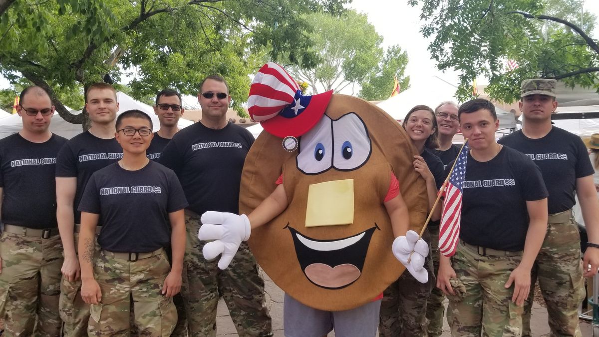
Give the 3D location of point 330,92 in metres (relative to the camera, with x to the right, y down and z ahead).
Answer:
(0.20, -0.49, 2.89)

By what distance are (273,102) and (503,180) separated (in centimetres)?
153

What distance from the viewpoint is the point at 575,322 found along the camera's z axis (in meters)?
3.28

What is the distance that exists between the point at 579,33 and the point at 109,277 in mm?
4329

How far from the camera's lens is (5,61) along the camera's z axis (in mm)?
6961

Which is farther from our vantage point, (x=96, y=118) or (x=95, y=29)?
(x=95, y=29)

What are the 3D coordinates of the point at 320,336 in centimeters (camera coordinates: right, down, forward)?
(13, 105, 281)

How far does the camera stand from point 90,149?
10.7ft

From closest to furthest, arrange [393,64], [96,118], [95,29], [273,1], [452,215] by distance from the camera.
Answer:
[452,215]
[96,118]
[95,29]
[273,1]
[393,64]

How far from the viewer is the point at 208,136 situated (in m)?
3.49

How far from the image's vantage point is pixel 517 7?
11.9 ft

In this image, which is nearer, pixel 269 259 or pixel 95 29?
pixel 269 259

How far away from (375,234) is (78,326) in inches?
87.5

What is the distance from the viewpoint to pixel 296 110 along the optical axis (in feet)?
9.50

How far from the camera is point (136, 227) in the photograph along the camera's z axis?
9.48ft

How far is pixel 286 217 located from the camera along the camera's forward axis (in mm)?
2891

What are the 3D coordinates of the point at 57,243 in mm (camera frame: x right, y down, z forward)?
(-1878, 580, 3477)

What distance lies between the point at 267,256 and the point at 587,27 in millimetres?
3712

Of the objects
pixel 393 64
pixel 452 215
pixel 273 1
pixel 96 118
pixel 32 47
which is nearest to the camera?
pixel 452 215

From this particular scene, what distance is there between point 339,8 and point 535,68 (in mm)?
4385

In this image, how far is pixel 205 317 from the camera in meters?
3.40

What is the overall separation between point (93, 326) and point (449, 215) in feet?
7.71
